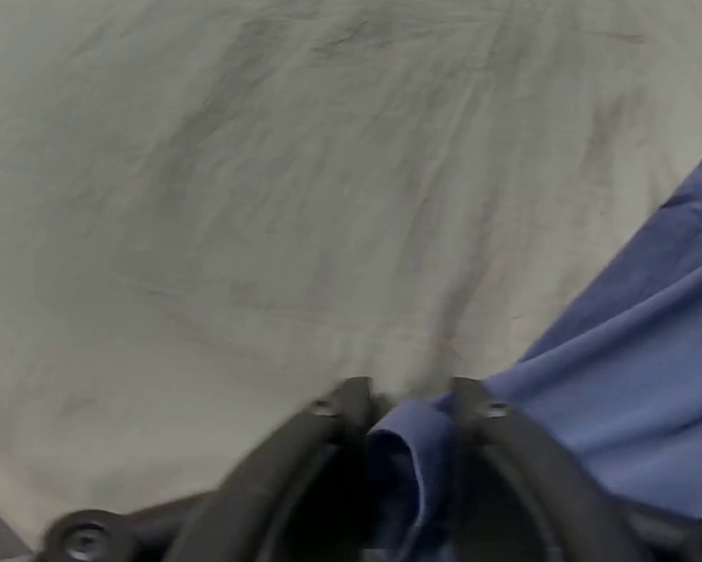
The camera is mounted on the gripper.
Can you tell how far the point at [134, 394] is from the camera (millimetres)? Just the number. 124
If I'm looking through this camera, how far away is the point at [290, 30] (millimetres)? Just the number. 185
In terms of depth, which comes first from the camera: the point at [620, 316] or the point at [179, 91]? point at [620, 316]
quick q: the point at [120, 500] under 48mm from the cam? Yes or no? no
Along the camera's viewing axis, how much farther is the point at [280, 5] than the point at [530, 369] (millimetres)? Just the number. 84
